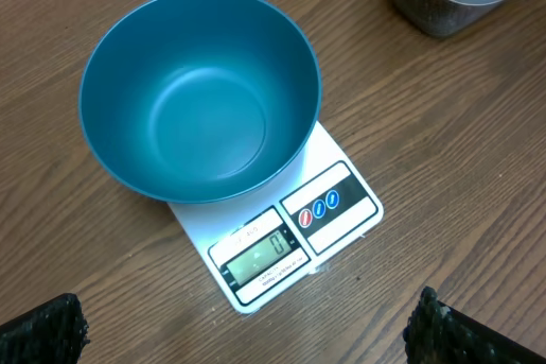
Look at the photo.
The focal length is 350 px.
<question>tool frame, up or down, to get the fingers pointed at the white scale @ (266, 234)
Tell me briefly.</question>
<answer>Move the gripper down.</answer>
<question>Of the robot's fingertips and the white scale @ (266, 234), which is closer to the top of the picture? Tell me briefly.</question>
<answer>The white scale @ (266, 234) is nearer the top of the picture than the robot's fingertips.</answer>
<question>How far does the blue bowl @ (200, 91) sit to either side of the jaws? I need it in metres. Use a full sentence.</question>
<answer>With respect to the gripper tips, the lateral displacement of the blue bowl @ (200, 91) is 0.046 metres to the left.</answer>
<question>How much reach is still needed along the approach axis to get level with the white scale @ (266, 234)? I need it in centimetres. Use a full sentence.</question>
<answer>The approach-axis offset between the TCP and the white scale @ (266, 234) is 17.4 centimetres.</answer>
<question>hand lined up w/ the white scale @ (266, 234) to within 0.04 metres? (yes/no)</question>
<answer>no</answer>
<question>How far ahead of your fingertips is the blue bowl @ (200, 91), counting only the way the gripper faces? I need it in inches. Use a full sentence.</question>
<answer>Depth-wise, along the approach, the blue bowl @ (200, 91) lies in front of the fingers by 9.6 inches.</answer>
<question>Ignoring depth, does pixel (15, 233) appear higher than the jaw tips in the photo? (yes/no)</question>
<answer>Yes.</answer>
